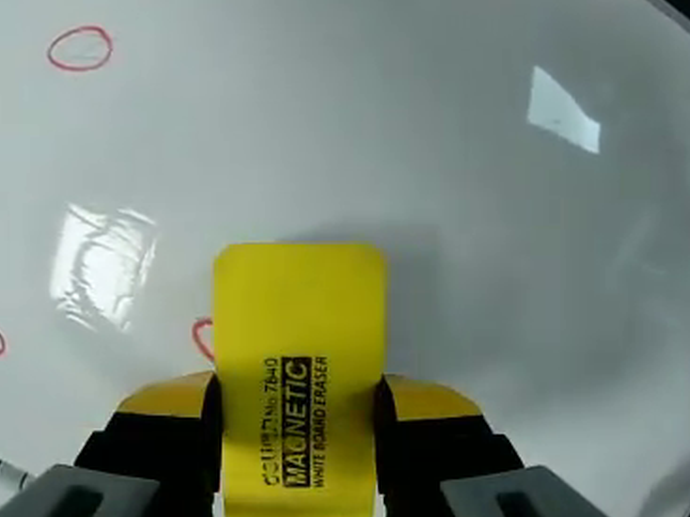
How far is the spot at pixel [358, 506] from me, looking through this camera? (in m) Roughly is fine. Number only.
0.10
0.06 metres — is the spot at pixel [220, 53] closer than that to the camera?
no
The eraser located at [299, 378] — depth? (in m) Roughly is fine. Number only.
0.10
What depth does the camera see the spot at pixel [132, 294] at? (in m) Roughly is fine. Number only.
0.14
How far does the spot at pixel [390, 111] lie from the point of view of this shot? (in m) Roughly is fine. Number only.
0.15
